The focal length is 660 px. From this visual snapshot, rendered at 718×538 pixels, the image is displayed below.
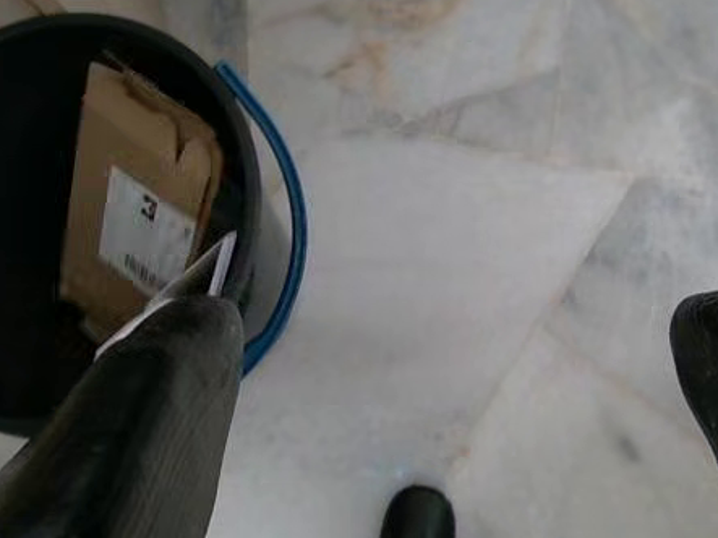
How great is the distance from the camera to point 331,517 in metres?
0.620

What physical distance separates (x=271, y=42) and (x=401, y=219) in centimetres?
24.2

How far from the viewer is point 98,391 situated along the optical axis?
67 millimetres

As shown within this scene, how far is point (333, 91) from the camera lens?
696mm

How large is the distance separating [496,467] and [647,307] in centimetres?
21.6

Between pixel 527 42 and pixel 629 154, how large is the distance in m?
0.160

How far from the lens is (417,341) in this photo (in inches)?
25.24

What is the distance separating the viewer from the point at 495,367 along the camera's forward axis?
63.3 centimetres

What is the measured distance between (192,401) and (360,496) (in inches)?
22.92

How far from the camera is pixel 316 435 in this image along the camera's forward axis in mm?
631

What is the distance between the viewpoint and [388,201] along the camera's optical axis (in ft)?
2.199

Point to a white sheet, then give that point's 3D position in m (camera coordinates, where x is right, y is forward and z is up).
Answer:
(213,268), at (-0.093, 0.415, 0.001)

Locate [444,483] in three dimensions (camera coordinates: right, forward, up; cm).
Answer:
(8.1, 61.8, -20.4)

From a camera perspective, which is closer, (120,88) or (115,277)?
(120,88)

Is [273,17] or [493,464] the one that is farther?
[273,17]

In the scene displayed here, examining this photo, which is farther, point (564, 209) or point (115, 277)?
point (564, 209)

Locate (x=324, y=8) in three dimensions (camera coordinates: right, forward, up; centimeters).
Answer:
(-3.8, 71.0, 28.4)

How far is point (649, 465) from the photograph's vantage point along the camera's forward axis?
1.992 feet
